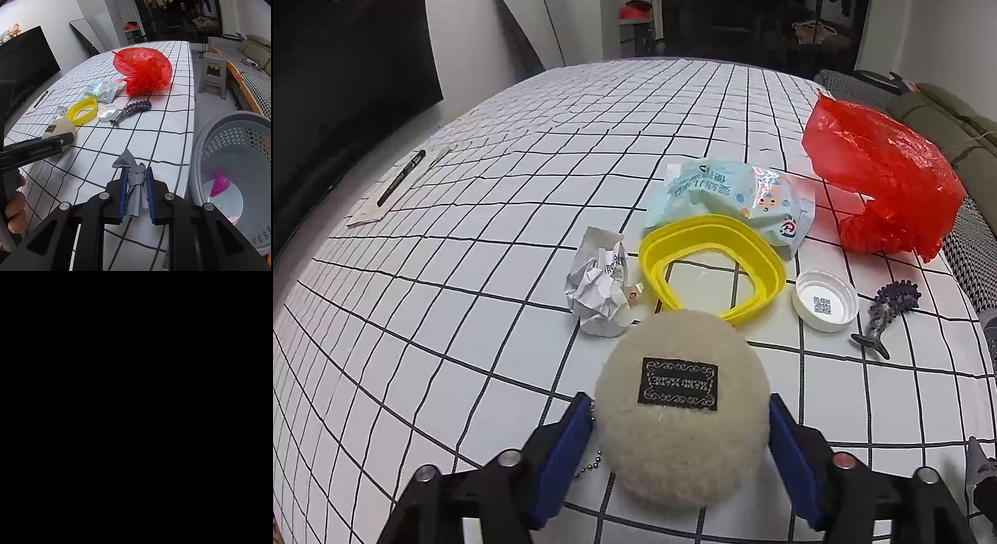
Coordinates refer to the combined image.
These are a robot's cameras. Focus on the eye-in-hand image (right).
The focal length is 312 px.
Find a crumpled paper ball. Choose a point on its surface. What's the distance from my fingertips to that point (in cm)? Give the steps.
Where the fingertips would meet: pixel (677, 398), depth ≈ 13.1 cm
Crumpled paper ball: pixel (600, 291), depth ≈ 13.6 cm
Forward = object depth - fingertip depth = 13.6 - 13.1 = 0.5 cm
Right of the fingertips ≈ -3.5 cm
Down from the fingertips ≈ -4.7 cm
Total distance = √(forward² + right² + down²) = √(0.5² + (-3.5)² + (-4.7)²) = 5.9 cm
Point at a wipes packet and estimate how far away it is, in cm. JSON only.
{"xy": [733, 197], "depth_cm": 17.9}
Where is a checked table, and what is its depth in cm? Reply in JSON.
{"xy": [476, 303], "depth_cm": 16.3}
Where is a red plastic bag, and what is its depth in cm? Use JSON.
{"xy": [882, 181], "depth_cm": 15.3}
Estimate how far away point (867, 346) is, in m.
0.15
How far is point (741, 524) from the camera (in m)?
0.10
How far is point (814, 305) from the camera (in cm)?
16.7
